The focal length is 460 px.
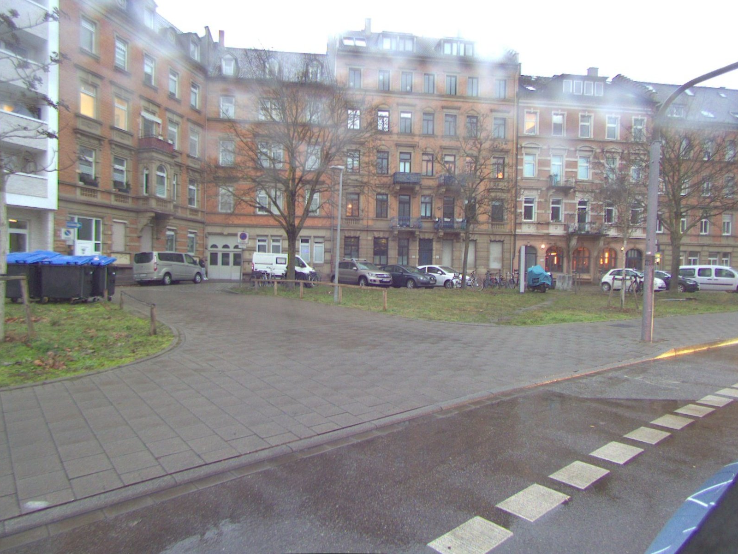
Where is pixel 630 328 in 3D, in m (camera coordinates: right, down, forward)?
(6.49, 1.22, 11.95)

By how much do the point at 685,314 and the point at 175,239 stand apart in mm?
30211

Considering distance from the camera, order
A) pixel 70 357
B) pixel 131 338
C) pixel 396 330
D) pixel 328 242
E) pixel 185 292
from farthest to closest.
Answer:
1. pixel 328 242
2. pixel 185 292
3. pixel 396 330
4. pixel 131 338
5. pixel 70 357

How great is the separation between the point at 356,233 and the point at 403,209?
4.56 m

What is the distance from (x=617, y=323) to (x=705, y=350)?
2.74 m

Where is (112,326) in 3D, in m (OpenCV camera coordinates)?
(-5.42, 1.00, 9.30)

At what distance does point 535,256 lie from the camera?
139 feet

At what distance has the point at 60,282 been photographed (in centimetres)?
1313

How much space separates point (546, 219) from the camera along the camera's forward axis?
1632 inches

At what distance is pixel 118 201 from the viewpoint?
27.4 meters

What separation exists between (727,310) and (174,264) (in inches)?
1050

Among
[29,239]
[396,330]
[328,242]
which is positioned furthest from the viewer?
[328,242]

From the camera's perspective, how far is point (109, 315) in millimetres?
10787

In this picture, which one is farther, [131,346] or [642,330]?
[642,330]

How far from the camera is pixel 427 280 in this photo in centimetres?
2542

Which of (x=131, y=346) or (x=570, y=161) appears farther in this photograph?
(x=570, y=161)

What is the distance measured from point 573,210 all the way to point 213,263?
3145 centimetres

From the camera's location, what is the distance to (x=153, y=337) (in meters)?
8.17

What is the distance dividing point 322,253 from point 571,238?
2191 centimetres

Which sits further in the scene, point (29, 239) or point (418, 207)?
point (418, 207)

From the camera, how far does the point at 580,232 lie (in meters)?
40.9

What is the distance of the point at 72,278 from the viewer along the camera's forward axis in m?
13.2

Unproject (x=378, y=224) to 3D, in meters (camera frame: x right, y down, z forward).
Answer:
(0.80, -4.27, 38.53)
